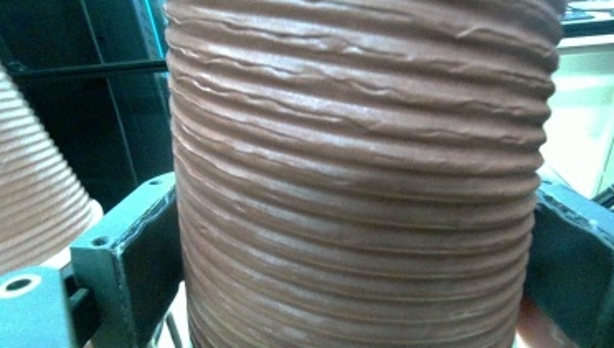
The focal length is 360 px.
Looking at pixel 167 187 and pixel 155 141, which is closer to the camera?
pixel 167 187

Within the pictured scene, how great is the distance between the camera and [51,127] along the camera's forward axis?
1.31 m

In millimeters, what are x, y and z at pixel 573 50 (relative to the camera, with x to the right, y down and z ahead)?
(973, -451, 1266)

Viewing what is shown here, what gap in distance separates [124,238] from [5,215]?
116 mm

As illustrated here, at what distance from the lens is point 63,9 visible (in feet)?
4.01

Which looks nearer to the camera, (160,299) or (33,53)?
(160,299)

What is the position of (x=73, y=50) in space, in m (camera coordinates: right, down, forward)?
(-0.826, -0.438, 1.275)

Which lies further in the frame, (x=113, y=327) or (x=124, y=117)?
(x=124, y=117)

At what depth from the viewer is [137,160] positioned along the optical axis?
1.46m

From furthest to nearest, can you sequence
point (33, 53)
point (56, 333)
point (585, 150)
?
point (585, 150) > point (33, 53) > point (56, 333)

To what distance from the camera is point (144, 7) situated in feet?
4.31

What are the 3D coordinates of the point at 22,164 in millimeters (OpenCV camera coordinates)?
(-119, -4, 151)

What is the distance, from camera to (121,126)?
1378mm

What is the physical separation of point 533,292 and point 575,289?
12 millimetres

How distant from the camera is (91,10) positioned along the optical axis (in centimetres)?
125.7

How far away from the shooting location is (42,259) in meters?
0.15

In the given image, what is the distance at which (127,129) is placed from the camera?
140.2 cm

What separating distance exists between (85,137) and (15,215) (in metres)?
1.42

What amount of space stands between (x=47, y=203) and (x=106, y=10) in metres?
1.38

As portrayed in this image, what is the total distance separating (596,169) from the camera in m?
1.46

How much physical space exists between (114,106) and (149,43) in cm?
26.7

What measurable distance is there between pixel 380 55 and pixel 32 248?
0.540 ft

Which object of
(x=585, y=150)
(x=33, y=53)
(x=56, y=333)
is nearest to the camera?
(x=56, y=333)
